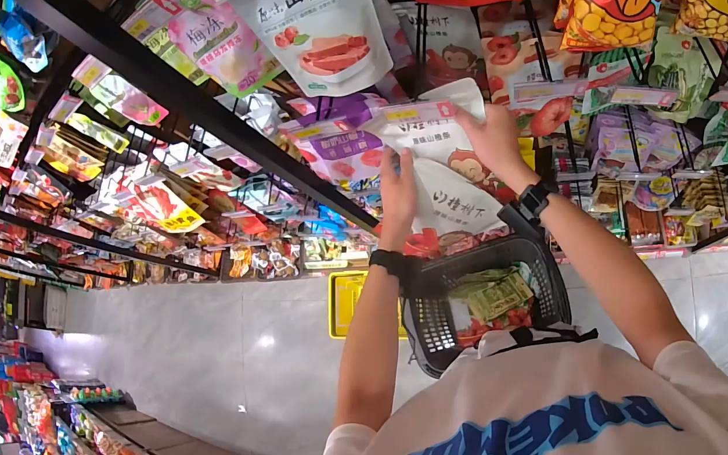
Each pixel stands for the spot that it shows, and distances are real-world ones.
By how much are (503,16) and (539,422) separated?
0.615m

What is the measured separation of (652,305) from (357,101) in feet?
1.670

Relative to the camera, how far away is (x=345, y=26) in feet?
1.157

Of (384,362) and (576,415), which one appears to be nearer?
(576,415)

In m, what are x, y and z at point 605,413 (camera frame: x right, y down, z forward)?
(0.185, 0.149, 0.206)

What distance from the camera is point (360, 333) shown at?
0.467 meters

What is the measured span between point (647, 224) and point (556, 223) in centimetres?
114.8

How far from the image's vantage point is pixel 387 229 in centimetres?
54.1

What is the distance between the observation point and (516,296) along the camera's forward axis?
1.313m

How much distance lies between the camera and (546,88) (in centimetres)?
40.1

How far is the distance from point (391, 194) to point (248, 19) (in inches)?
13.20

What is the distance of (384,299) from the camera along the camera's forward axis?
1.623ft

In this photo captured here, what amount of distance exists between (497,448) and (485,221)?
0.421 metres

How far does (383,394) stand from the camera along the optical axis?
0.429m

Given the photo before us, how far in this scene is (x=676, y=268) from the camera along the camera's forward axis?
1179 millimetres

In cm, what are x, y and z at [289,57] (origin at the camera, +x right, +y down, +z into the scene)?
(-10.1, -20.7, 39.9)

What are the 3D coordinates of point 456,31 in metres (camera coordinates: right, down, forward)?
(0.158, -0.383, 0.600)

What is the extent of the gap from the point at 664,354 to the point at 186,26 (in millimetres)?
660

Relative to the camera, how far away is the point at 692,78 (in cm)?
39.3

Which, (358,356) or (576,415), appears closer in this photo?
(576,415)
